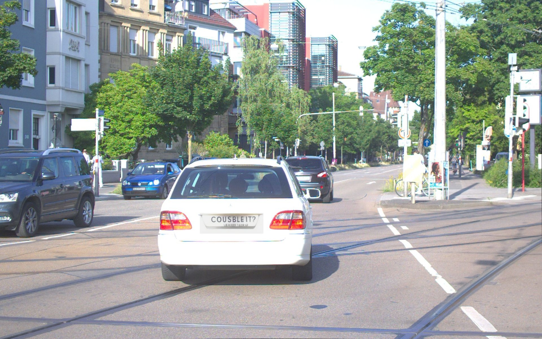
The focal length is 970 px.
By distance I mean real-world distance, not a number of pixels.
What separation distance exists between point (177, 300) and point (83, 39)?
4899 centimetres

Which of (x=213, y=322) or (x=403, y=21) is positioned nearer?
(x=213, y=322)

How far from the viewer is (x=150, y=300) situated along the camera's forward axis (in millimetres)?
10335

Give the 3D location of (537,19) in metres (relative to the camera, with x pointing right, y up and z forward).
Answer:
(16.29, 8.83, 58.72)

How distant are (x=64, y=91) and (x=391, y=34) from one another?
18988 mm

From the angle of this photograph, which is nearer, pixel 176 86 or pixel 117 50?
pixel 176 86

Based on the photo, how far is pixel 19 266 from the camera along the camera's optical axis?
13.5 m

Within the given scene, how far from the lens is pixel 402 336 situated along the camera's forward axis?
851 cm

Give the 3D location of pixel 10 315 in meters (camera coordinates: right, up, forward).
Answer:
(-2.49, -1.43, 9.32)

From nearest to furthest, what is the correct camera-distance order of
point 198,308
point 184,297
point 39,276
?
point 198,308 < point 184,297 < point 39,276

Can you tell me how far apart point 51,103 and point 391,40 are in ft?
64.7

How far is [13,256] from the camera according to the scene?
1463 cm

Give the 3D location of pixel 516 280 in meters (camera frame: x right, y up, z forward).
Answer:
(3.20, -1.47, 12.54)

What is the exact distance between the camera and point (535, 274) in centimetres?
1315

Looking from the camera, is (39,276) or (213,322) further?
(39,276)

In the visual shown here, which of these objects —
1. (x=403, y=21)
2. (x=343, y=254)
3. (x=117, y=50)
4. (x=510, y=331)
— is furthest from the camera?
(x=117, y=50)

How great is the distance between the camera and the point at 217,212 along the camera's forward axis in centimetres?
1020

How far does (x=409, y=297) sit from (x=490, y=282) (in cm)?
191

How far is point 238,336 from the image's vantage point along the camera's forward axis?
8274 mm

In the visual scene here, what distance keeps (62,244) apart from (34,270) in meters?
4.07

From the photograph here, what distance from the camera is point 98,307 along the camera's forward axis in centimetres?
992

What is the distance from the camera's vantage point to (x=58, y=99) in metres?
55.8

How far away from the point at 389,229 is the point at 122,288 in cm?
1084
